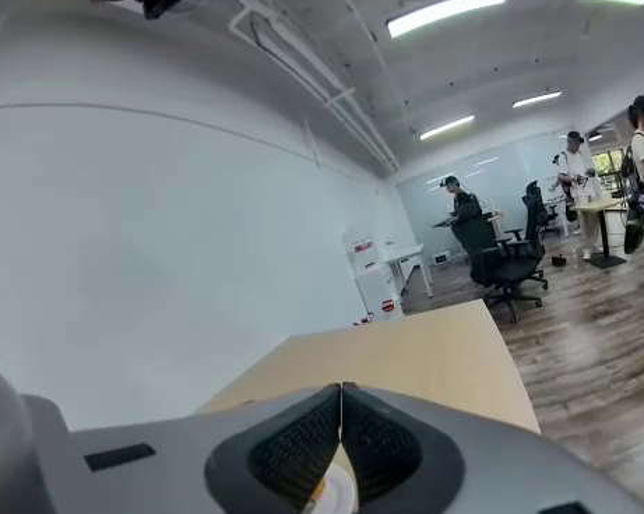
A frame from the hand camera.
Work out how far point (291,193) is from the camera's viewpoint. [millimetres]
1596 millimetres
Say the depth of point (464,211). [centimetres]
177.7 centimetres
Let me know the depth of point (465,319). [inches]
23.0 inches
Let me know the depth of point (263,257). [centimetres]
118.4 centimetres
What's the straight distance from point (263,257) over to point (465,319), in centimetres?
102.4 centimetres
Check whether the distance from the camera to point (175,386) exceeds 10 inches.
yes
